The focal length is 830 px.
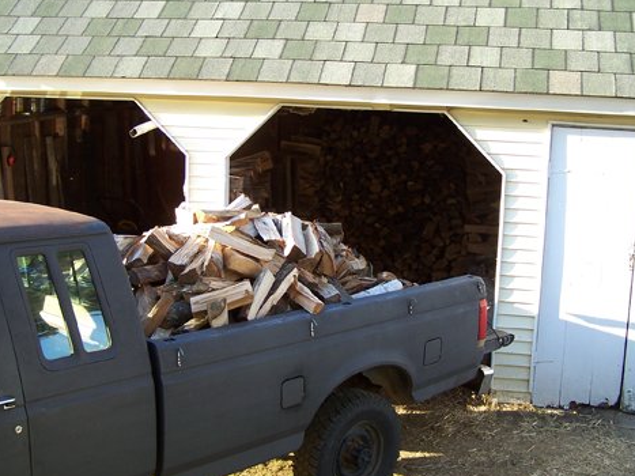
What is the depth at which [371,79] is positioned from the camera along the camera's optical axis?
23.6 ft

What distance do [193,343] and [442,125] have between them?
26.5 feet

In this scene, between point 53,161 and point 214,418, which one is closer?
point 214,418

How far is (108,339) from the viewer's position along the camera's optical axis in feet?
12.7

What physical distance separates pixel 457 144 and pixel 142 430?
8296mm

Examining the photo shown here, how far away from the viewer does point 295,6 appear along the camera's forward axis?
26.6ft

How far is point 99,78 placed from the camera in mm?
7651

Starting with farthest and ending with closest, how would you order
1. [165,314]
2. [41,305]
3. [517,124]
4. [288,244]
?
[517,124] → [288,244] → [165,314] → [41,305]

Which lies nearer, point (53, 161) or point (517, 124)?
point (517, 124)

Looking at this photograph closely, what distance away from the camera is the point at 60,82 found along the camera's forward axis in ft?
25.5

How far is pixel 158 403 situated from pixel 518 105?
434 centimetres

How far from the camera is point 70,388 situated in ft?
12.1

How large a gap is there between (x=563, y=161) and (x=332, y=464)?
3.62 meters

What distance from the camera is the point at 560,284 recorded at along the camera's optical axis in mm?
7307

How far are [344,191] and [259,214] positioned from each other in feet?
19.4

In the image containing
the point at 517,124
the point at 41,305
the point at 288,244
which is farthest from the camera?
the point at 517,124

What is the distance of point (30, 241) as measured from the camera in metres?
3.71

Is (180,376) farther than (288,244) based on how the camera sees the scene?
No

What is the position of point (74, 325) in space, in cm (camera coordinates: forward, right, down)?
(376, -110, 40)

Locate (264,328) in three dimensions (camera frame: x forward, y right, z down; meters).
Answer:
(4.43, -0.28, 0.48)

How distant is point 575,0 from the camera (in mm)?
7702

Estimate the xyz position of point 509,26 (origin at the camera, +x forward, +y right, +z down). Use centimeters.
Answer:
(751, 173, -191)

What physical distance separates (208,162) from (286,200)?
13.1 ft
